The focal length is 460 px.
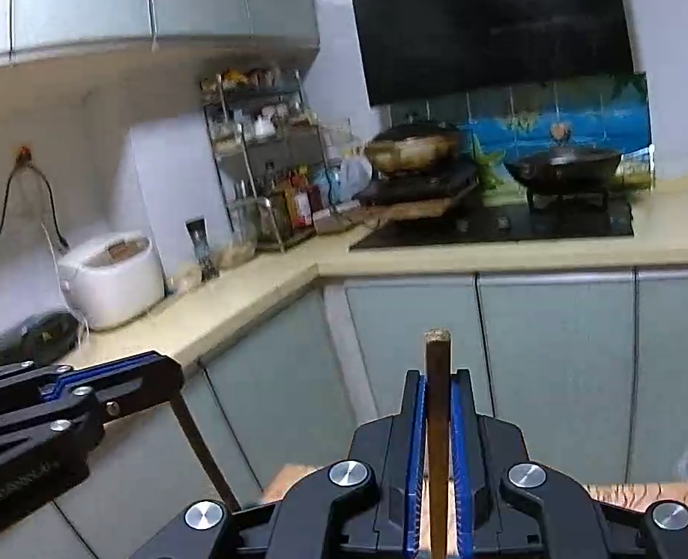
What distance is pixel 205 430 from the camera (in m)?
0.922

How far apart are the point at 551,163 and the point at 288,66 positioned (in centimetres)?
106.6

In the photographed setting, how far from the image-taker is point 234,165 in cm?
147.8

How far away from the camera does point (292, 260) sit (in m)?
1.333

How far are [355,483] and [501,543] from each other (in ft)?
0.090

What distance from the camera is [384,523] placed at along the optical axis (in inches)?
2.80

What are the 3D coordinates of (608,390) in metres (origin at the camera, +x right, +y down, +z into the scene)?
(0.622, 0.274, 0.951)

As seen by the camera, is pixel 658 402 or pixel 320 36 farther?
pixel 320 36

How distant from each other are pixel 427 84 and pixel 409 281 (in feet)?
2.172

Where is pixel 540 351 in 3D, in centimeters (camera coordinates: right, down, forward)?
(45.9, 17.4, 101.2)

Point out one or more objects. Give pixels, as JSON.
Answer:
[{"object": "brown chopstick", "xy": [438, 487]}]

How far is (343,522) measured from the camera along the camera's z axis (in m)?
0.072

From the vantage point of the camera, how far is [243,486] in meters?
0.993

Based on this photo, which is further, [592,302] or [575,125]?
[575,125]

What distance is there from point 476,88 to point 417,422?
1.379 m

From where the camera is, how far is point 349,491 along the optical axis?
7.5cm

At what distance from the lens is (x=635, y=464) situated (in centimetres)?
97.6

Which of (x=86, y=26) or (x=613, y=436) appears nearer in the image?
(x=86, y=26)
